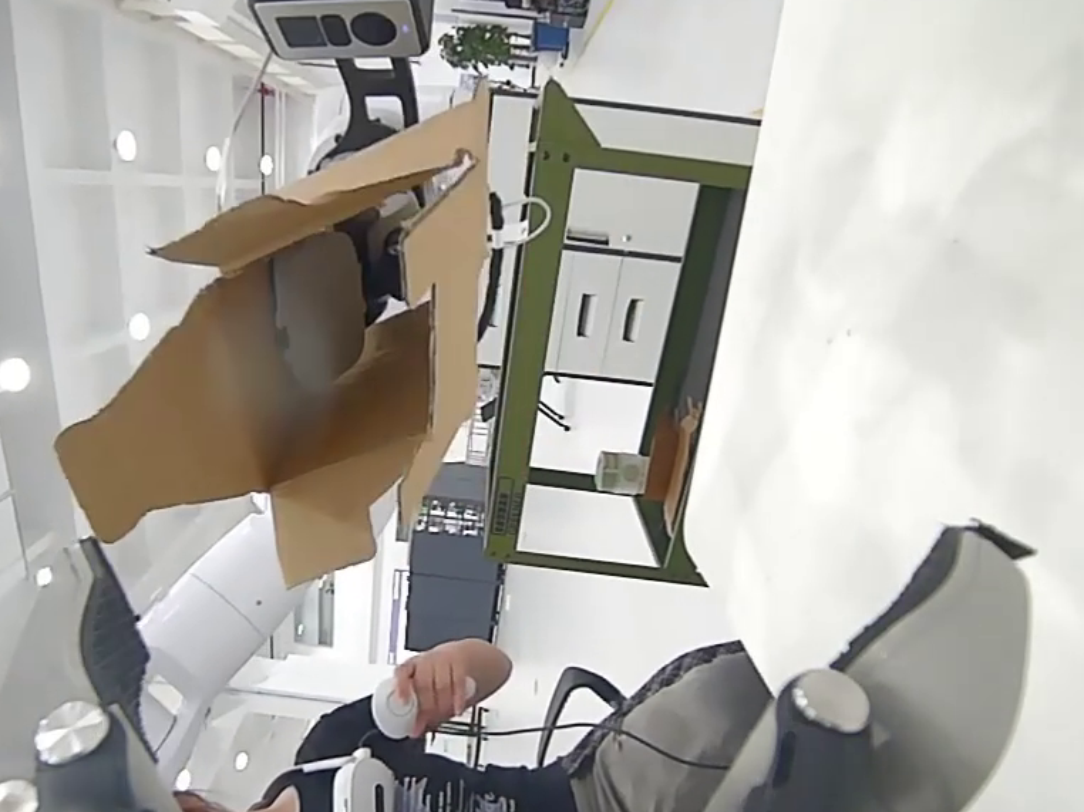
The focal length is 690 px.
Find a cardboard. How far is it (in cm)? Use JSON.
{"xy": [212, 417], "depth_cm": 21.3}
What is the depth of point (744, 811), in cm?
7.2
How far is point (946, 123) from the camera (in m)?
0.323
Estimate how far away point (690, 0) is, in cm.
267.2
